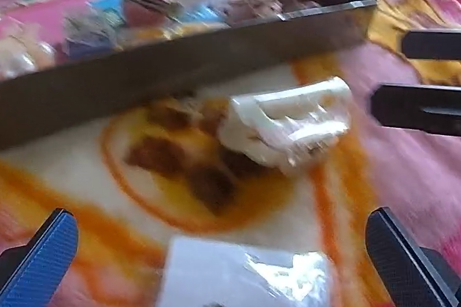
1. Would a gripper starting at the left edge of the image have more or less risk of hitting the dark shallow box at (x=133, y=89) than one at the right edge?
more
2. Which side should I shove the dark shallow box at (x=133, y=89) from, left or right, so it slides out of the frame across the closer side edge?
right
